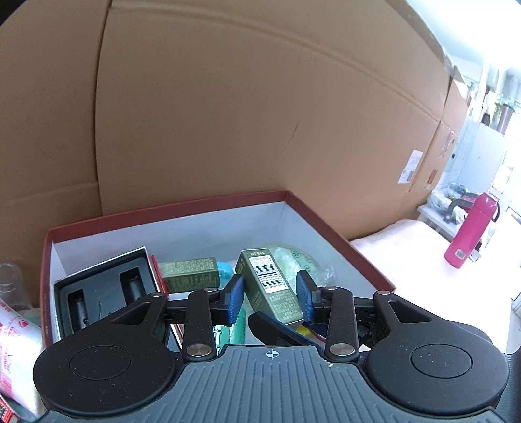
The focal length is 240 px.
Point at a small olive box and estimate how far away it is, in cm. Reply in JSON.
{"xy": [268, 293], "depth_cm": 13.6}
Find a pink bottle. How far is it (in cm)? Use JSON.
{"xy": [462, 240], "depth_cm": 45.1}
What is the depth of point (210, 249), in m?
0.292
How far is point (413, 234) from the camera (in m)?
0.556
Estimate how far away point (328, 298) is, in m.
0.105
